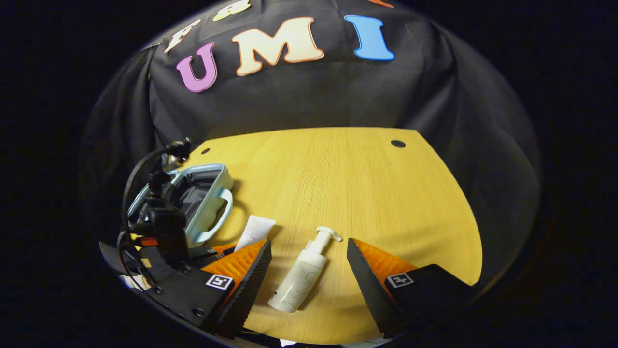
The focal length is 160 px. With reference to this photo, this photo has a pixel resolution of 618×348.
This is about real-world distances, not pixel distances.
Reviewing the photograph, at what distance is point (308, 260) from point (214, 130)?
88.6 centimetres

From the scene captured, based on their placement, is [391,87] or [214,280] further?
[391,87]

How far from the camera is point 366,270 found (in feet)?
0.29

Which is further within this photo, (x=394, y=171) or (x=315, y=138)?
(x=315, y=138)

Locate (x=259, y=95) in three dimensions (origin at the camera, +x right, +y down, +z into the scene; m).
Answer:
(-0.224, -0.422, 0.584)

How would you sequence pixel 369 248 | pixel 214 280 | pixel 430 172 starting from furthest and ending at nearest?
1. pixel 430 172
2. pixel 369 248
3. pixel 214 280

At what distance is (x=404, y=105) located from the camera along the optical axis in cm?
51.0

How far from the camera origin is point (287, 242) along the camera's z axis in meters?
0.28

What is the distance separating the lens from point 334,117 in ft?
2.08

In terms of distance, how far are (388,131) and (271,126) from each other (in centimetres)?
54.2

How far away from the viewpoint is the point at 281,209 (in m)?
0.35

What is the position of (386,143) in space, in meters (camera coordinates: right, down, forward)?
(0.280, -0.143, 0.495)

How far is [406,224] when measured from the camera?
0.840ft

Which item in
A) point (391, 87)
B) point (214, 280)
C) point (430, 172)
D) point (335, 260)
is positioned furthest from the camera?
point (391, 87)

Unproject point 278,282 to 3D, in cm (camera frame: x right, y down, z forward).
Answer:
(-5.5, 20.8, 21.4)

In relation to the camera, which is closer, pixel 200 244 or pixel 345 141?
pixel 200 244

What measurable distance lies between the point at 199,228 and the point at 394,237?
1.368ft

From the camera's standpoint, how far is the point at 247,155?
0.57m

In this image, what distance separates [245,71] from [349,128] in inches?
22.09

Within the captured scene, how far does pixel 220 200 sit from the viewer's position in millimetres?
368

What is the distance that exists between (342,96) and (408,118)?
325 millimetres

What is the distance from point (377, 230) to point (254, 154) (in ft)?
1.69

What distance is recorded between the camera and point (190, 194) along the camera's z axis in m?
0.42
